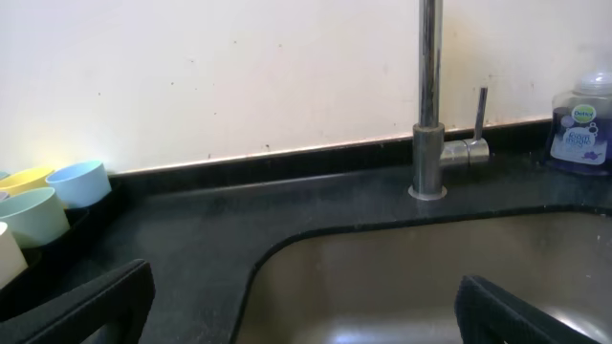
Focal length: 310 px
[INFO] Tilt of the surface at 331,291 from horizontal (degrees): 80
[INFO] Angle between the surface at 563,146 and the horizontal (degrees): 87
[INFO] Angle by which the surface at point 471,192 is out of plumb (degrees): 90
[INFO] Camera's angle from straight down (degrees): 63
